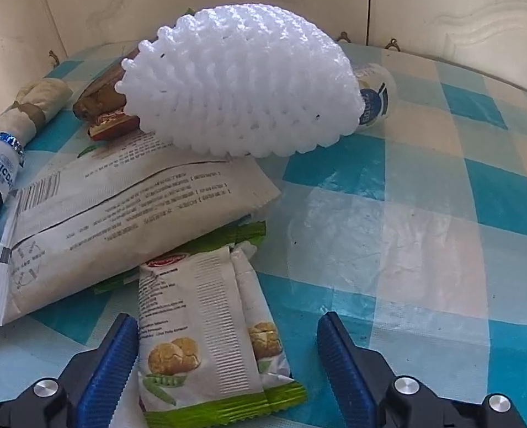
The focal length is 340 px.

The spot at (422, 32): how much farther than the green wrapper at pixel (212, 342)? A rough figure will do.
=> around 185 mm
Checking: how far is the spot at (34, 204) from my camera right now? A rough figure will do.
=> around 149 mm
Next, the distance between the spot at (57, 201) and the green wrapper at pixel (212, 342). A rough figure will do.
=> around 108 mm
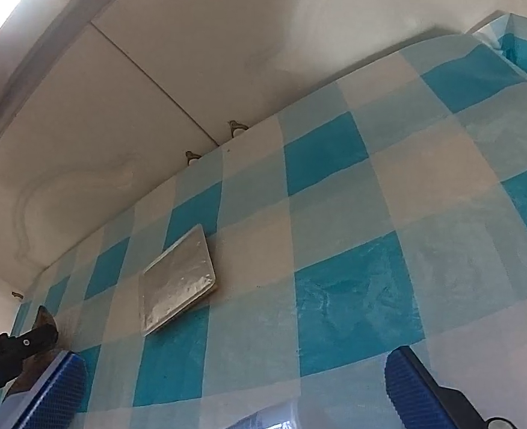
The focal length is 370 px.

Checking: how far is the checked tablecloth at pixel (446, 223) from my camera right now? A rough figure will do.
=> around 150 mm
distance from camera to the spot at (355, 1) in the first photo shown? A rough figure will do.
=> around 286 mm
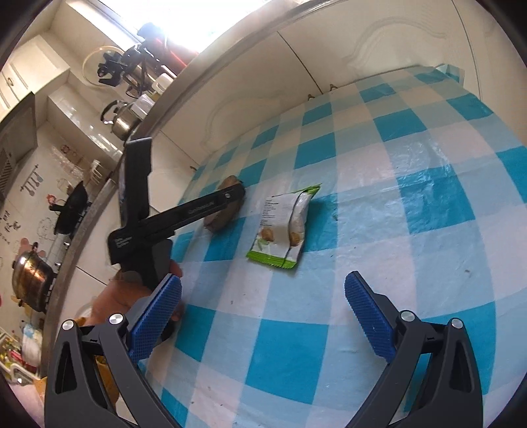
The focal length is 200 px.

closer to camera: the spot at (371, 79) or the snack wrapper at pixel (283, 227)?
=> the snack wrapper at pixel (283, 227)
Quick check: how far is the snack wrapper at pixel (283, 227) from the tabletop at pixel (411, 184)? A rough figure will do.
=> around 116 mm
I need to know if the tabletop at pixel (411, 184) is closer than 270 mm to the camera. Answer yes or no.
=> yes
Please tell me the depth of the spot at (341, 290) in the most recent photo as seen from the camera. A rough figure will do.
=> around 124 mm
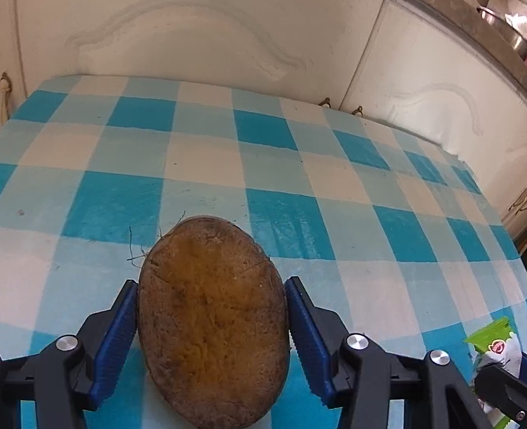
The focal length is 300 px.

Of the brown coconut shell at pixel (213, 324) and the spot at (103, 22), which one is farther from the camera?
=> the spot at (103, 22)
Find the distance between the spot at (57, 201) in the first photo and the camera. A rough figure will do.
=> around 147 mm
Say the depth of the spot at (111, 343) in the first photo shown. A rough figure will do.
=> around 89 mm
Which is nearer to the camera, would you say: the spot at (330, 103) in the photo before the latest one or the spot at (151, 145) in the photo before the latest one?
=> the spot at (151, 145) in the photo before the latest one
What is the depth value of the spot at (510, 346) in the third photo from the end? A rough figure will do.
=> around 102 mm
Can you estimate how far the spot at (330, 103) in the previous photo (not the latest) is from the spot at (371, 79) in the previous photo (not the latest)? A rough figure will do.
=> around 103 mm
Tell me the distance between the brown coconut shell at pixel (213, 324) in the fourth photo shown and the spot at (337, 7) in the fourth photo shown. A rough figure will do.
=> around 324 mm
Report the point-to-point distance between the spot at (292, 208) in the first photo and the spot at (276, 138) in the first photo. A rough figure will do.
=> around 45 mm
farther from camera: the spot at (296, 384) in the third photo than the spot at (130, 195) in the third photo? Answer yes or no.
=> no
